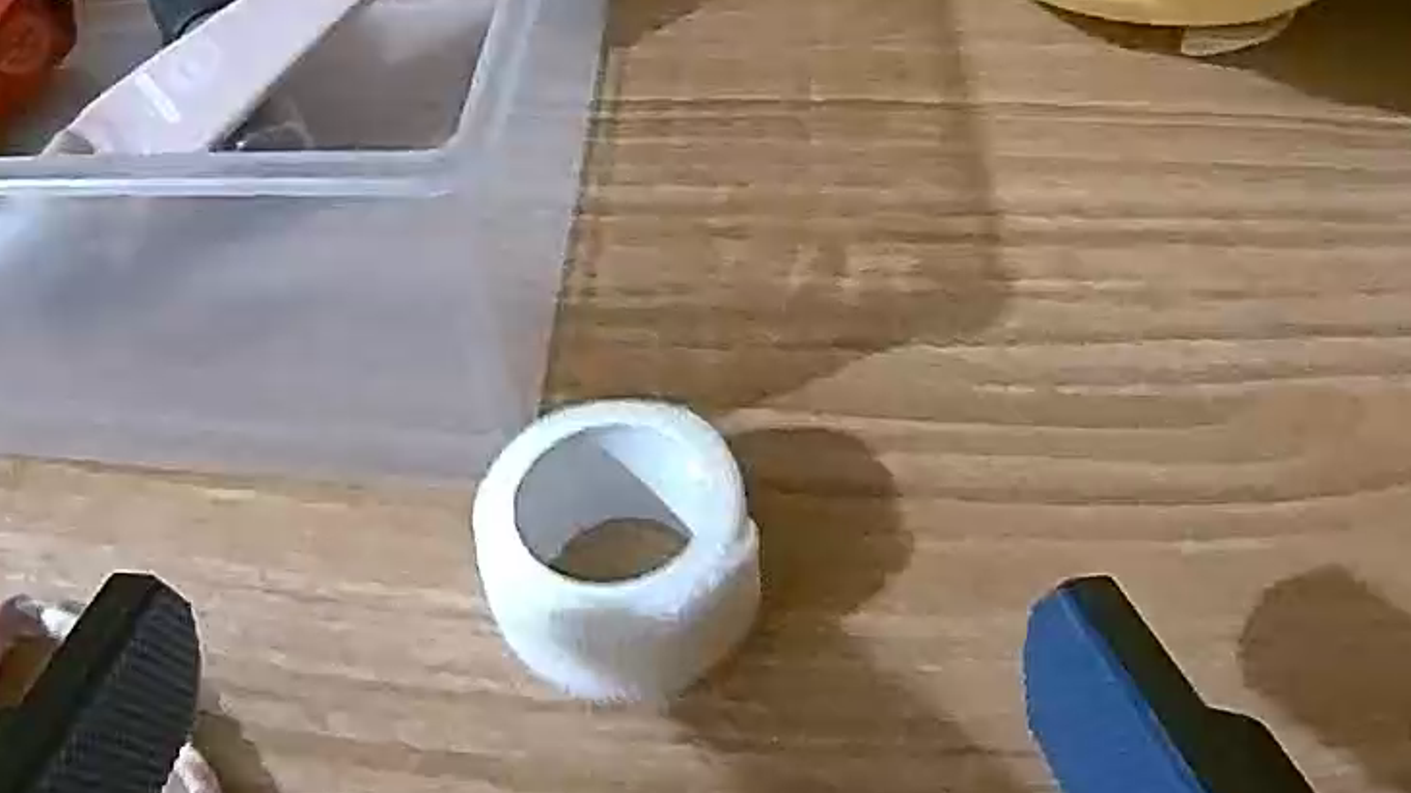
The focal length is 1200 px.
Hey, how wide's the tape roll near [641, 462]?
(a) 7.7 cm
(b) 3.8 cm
b
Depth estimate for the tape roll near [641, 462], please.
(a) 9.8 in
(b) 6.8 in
b
